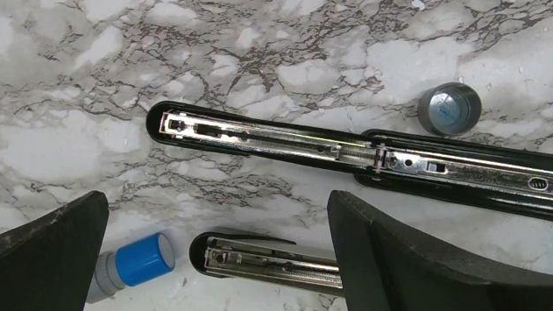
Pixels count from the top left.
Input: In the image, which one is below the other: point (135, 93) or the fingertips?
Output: the fingertips
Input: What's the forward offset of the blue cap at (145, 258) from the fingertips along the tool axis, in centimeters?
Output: approximately 2.2cm
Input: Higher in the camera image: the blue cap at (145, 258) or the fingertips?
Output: the fingertips
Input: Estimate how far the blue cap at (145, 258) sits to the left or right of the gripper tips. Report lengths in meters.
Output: 0.051m left
